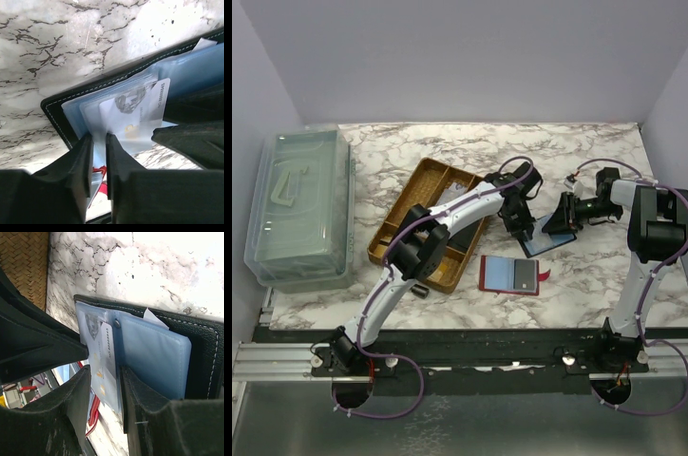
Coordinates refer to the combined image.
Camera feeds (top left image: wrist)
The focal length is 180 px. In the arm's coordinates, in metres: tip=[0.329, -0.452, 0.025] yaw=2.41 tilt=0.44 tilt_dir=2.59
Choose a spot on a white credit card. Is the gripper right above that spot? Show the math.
White credit card: pixel (136, 112)
Going straight down, the gripper lands at: (99, 137)
Offset right in the picture ≈ 0.031 m
Offset up in the picture ≈ 0.020 m
Picture right, in the arm's axes = (cos(yaw), sin(yaw)) = (cos(2.41), sin(2.41)) = (-0.744, 0.668)
Picture up, in the arm's axes = (-sin(yaw), cos(yaw)) = (-0.668, -0.744)
Move = offset right * picture right + offset up * picture up = 0.031 * (-0.744, 0.668) + 0.020 * (-0.668, -0.744) = (-0.036, 0.006) m
Goal = tip + move = (0.329, -0.452) + (-0.036, 0.006) = (0.293, -0.446) m
Distance to move = sqrt((-0.036)^2 + 0.006^2) = 0.036 m
Lined up (within 0.02 m)? 0.036 >= 0.02, so no
